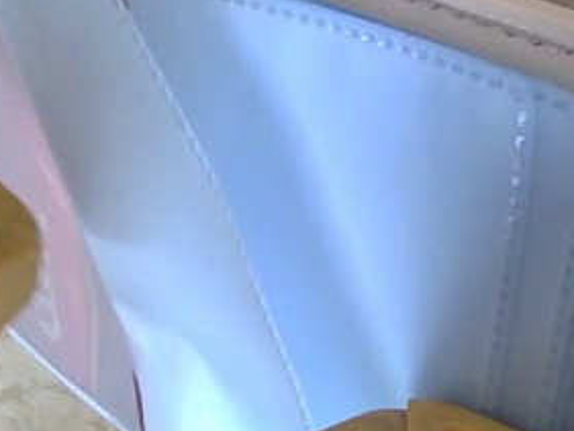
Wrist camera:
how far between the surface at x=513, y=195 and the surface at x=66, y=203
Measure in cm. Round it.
9 centimeters

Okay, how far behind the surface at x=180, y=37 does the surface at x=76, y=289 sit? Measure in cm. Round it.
That's about 5 centimeters.

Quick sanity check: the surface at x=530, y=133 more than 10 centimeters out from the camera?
nope

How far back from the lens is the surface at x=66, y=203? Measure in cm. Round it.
14 centimeters or so.

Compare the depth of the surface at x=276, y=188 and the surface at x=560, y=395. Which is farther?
I think the surface at x=276, y=188.

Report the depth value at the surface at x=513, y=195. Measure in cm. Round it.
I'd say 7 centimeters.

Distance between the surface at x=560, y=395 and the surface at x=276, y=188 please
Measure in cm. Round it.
I'd say 4 centimeters.

